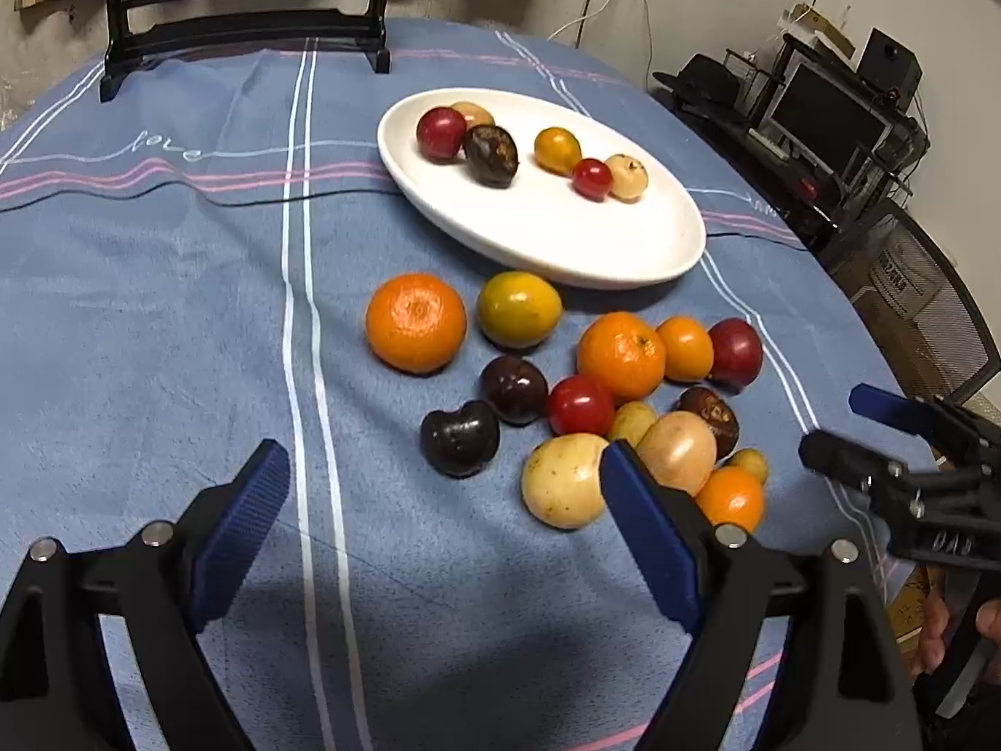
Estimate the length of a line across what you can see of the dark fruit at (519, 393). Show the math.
Real size: about 3.2 cm
Edges: (491, 361), (540, 417)
Apparent size = sqrt((540 - 491)^2 + (417 - 361)^2) = 74 px
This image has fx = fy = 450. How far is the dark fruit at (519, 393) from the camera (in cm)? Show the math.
Distance = focal length * real size / apparent size = 450 * 3.2 / 74 = 19.5 cm
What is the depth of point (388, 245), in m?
0.258
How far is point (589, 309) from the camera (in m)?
0.253
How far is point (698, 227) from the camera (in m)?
0.296
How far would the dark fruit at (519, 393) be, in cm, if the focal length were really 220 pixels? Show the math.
Distance = focal length * real size / apparent size = 220 * 3.2 / 74 = 9.5 cm
